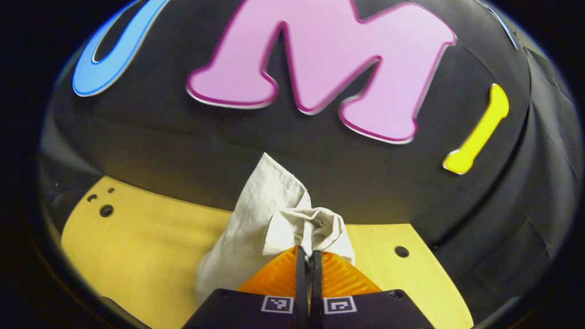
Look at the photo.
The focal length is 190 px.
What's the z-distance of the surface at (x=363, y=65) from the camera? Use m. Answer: 0.192 m
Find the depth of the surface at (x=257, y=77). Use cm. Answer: 20.3 cm
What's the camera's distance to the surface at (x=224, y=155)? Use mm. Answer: 286 mm
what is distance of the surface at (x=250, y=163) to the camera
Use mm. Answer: 301 mm
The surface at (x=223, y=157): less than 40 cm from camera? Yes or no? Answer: yes
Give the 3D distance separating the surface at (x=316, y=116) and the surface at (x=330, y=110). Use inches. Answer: 0.8 in
